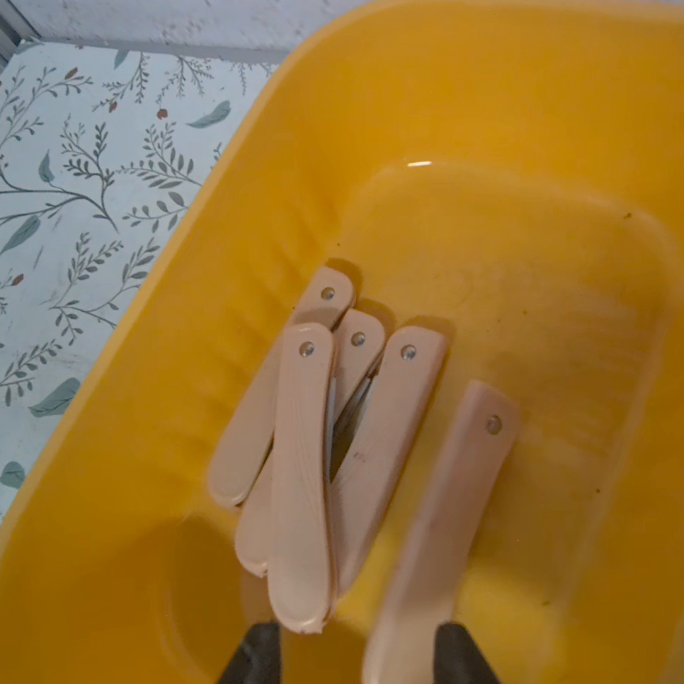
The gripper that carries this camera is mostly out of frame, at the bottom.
Work out how far the yellow box at (418, 17) is from the camera's viewpoint. Report lengths in cm. Tell me briefly. -> Looks like 16.2 cm.
Would the gripper have to move left or right to meet the yellow box at (418, 17)? Tell me briefly. -> right
